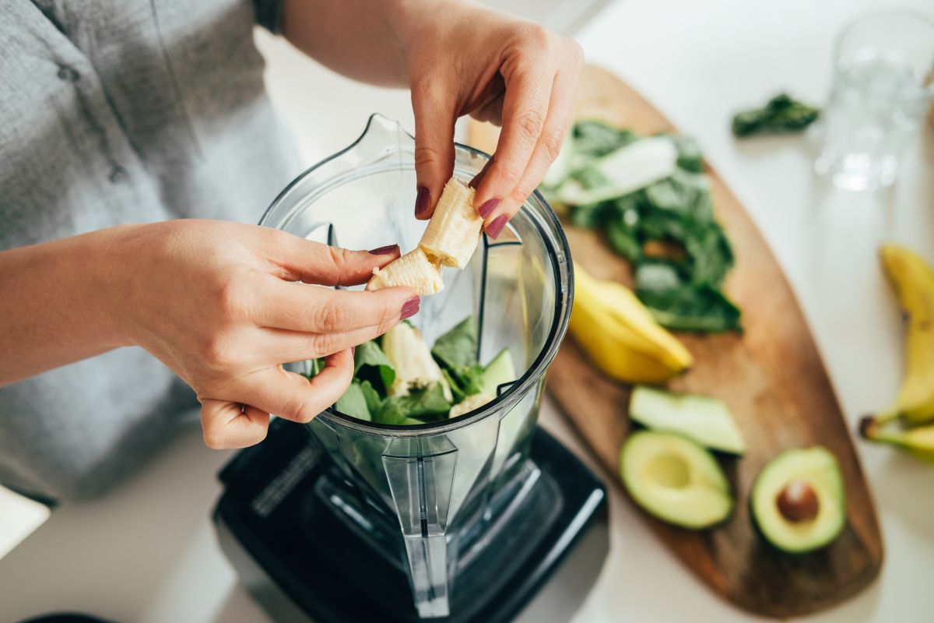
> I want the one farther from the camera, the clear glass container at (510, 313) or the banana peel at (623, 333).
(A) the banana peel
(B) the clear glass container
(A) the banana peel
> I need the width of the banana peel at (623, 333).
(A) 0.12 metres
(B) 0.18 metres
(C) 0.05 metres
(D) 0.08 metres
(C) 0.05 metres
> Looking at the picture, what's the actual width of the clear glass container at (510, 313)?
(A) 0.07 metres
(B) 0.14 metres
(B) 0.14 metres
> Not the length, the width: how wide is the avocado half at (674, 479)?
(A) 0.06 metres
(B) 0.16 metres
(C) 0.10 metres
(A) 0.06 metres
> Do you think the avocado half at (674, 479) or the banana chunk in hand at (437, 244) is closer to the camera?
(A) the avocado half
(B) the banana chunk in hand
(B) the banana chunk in hand
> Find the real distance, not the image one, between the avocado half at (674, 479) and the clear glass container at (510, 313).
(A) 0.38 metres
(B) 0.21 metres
(B) 0.21 metres
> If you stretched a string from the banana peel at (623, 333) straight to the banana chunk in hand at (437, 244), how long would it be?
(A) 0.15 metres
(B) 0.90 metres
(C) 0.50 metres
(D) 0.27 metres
(D) 0.27 metres
